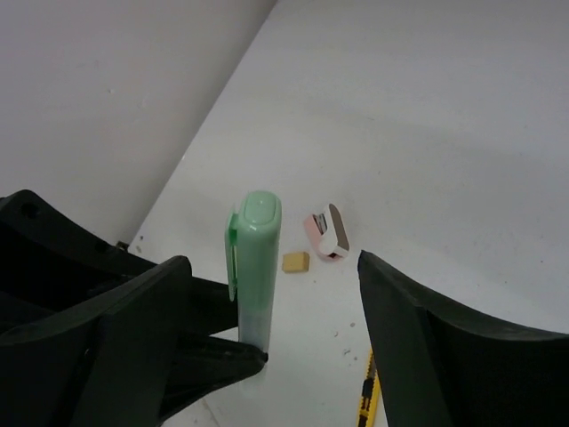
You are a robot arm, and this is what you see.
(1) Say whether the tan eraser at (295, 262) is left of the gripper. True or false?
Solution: False
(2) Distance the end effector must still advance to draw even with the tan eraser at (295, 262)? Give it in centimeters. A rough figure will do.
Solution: Approx. 15cm
